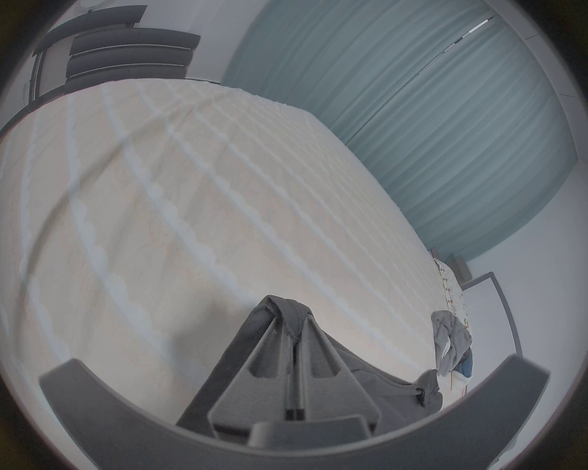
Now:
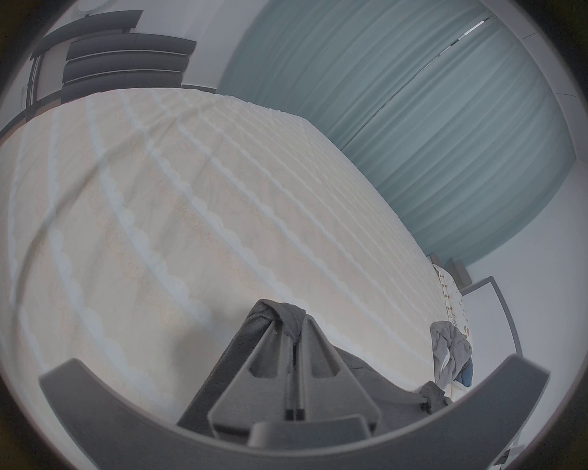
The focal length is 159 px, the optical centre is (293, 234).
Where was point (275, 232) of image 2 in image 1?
[290, 211]
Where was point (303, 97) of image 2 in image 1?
[308, 91]
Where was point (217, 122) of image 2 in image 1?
[230, 112]
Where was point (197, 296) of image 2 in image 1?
[224, 262]
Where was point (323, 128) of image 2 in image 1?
[327, 122]
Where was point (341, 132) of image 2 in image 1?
[344, 126]
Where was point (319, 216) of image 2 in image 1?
[327, 201]
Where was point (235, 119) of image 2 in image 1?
[246, 110]
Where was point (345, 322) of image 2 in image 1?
[354, 297]
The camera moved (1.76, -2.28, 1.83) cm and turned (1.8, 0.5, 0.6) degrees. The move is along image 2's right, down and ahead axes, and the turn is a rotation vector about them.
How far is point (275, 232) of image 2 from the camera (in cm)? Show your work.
In image 1: (290, 211)
Lens distortion: small
Without the rotation = (290, 211) rotated by (-1.8, -0.5, -0.6) degrees = (288, 216)
Parallax in y = 216 - 232 = -16 px
Pixels from centre = 216 - 234 = -18 px
Depth = (focal length · move down - pixels from centre · move ahead) / parallax = (159 · (-2.28) - (-18) · 1.83) / (-16) = (-362.52 - (-32.94)) / (-16) = -329.58 / (-16) = 20.6 cm
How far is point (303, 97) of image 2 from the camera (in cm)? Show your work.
In image 1: (308, 91)
Lens distortion: too large to triangulate
Depth by eye ≈ 107.6 cm
